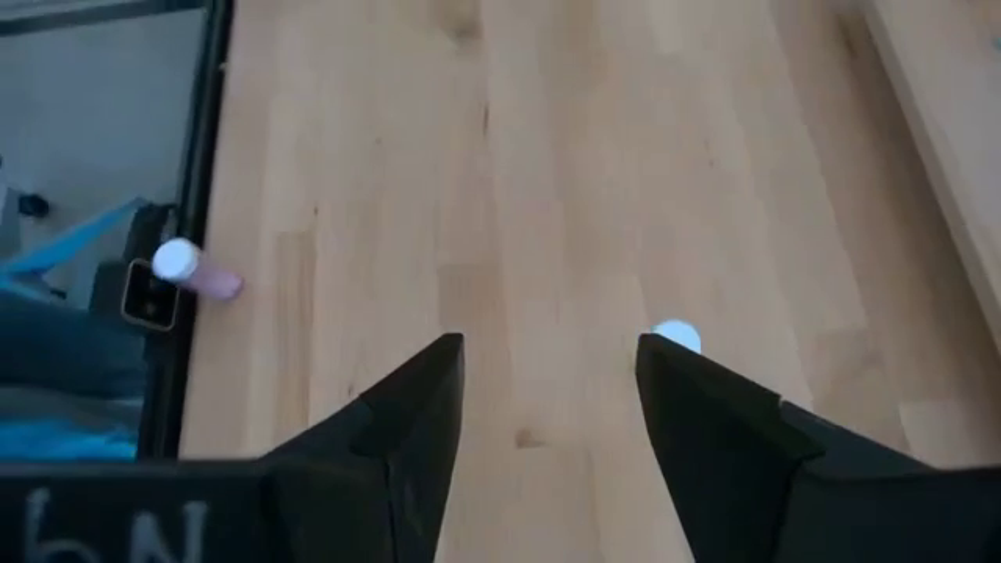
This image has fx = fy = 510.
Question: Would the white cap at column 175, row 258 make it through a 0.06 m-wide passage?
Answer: yes

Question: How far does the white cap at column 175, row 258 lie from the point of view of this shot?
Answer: 328 mm

